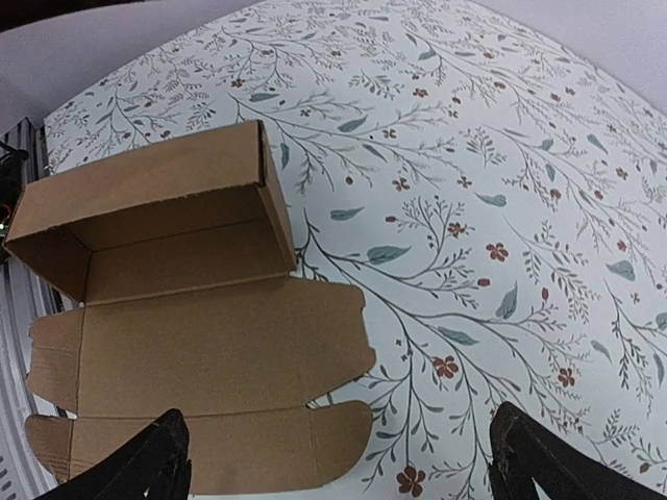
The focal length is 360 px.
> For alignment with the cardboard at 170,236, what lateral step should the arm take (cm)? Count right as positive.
-13.1
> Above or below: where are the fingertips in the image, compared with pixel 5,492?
above
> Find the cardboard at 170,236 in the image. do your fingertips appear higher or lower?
lower
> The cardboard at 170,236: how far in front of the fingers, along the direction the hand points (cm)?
17.9
